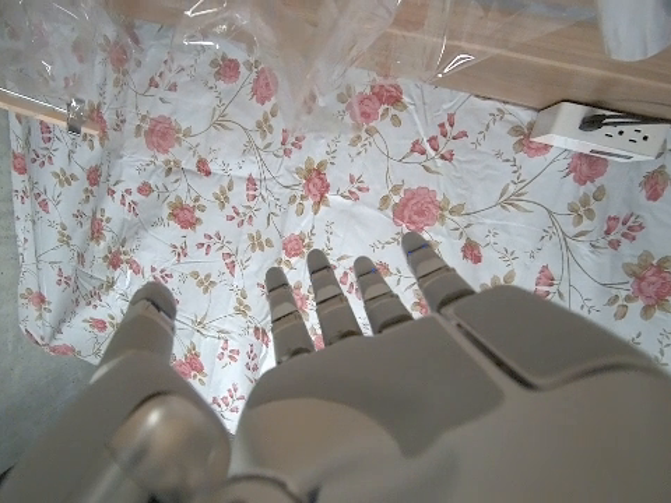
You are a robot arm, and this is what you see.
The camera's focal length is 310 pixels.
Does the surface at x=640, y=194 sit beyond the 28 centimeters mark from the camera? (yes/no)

Yes.

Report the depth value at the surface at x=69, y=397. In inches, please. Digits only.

52.2

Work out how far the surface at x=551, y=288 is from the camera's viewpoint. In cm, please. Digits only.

60.5

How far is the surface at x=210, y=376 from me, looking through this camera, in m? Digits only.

0.783

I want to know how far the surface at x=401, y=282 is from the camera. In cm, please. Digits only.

65.1

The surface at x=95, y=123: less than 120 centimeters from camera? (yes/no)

Yes.

